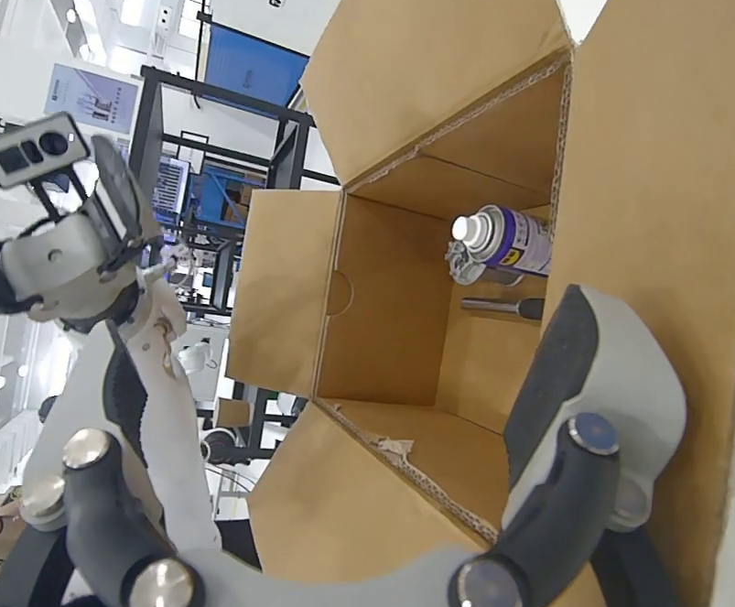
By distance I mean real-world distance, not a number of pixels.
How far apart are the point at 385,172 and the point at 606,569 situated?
369 mm

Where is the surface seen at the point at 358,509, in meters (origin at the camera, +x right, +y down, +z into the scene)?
(-0.008, 0.135, 0.290)

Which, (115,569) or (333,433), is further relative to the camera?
(333,433)

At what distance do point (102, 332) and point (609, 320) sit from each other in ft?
0.372

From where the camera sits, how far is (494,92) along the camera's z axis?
25.2cm

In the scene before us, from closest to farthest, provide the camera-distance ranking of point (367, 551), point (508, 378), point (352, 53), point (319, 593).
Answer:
point (319, 593), point (367, 551), point (352, 53), point (508, 378)

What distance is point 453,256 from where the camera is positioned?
43.9 centimetres

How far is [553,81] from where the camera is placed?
228 mm

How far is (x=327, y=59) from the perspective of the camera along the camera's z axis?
0.384 metres

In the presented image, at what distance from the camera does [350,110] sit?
1.284 ft

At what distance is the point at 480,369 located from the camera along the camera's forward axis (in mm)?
470

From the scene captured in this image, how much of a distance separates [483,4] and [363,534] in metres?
0.309

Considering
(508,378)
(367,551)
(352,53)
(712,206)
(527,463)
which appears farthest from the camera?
(508,378)

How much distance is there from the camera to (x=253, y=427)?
95.2 cm

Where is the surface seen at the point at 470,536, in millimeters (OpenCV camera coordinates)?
(46, 111, 215)

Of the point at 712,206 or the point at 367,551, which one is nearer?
the point at 712,206

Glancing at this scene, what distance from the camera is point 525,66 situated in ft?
0.734

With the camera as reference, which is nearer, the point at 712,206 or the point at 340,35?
the point at 712,206

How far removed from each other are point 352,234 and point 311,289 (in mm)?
77

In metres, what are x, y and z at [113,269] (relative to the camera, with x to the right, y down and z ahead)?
(-0.165, -0.018, 0.274)

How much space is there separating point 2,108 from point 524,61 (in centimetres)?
408.8

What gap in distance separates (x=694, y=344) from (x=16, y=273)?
32.2 cm

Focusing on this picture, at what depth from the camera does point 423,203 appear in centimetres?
48.6
